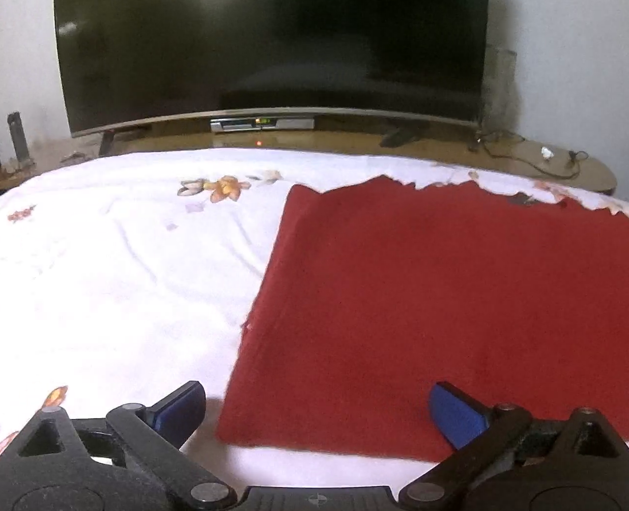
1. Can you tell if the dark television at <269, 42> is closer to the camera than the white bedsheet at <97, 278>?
No
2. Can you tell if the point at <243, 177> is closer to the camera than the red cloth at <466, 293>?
No
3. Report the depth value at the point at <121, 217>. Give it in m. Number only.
0.305
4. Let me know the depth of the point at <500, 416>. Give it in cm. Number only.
8.9
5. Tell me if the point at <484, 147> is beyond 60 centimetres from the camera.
Yes
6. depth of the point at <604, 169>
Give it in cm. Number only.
83.0
